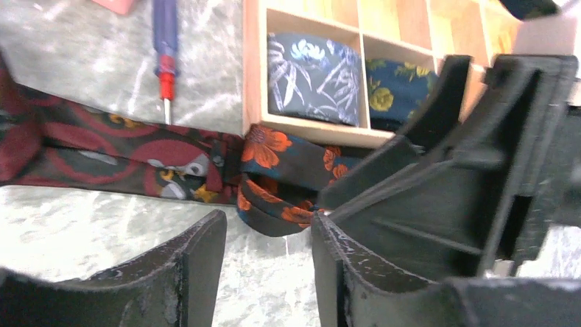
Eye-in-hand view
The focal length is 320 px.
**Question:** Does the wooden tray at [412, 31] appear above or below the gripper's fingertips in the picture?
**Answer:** above

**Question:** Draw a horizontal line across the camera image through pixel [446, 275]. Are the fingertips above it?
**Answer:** yes

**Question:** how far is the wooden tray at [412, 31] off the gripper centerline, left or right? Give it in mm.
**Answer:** 171 mm right

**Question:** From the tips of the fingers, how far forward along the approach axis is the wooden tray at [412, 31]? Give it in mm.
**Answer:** 320 mm

